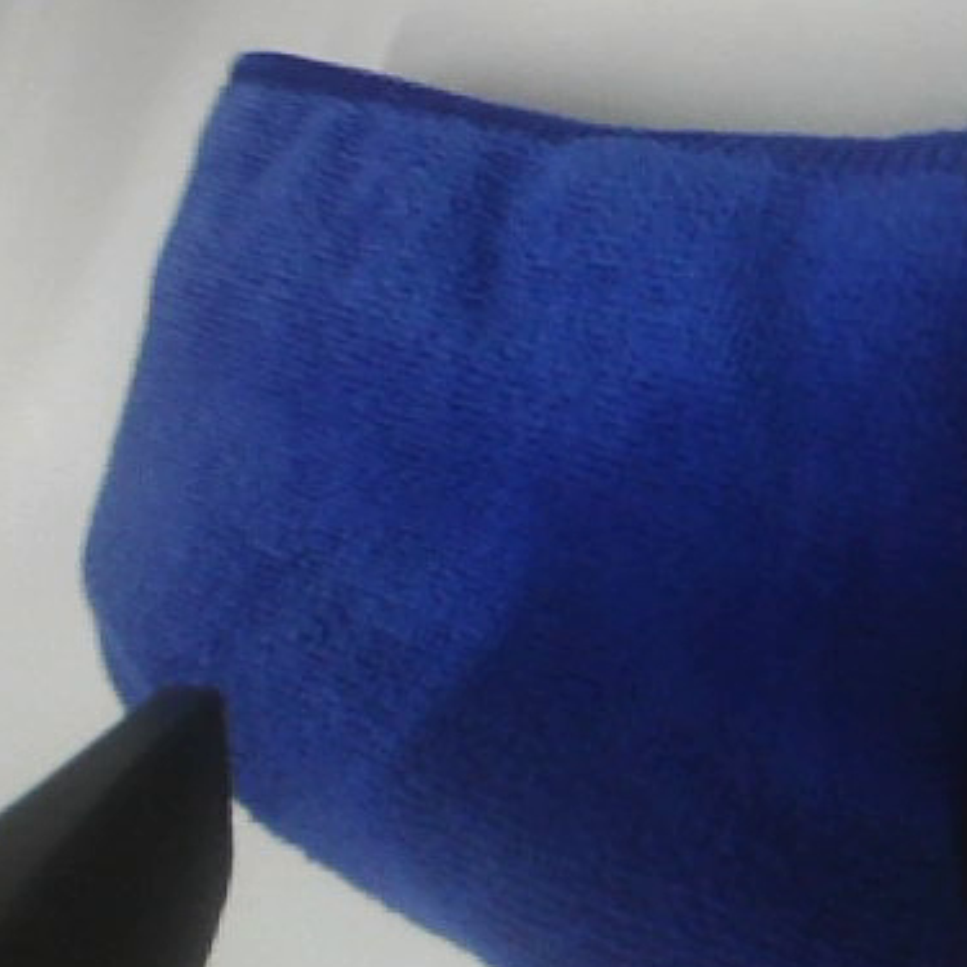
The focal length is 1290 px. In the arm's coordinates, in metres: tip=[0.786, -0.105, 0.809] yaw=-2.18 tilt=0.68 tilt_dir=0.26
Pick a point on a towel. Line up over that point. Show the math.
Towel: pixel (746, 537)
Going straight down, the gripper lands at: (662, 751)
Offset right in the picture ≈ 0.009 m
Offset up in the picture ≈ 0.022 m
Picture right, in the arm's axes = (cos(yaw), sin(yaw)) = (cos(-2.18), sin(-2.18)) = (-0.572, -0.820)
Picture up, in the arm's axes = (-sin(yaw), cos(yaw)) = (0.820, -0.572)
Move = offset right × picture right + offset up × picture up = 0.009 × (-0.572, -0.820) + 0.022 × (0.820, -0.572) = (0.013, -0.020) m
Goal = tip + move = (0.786, -0.105) + (0.013, -0.020) = (0.799, -0.125) m
Distance to move = √(0.013² + (-0.020)²) = 0.024 m
Lined up to begin with (within 0.02 m)? 0.024 ≥ 0.02, so no
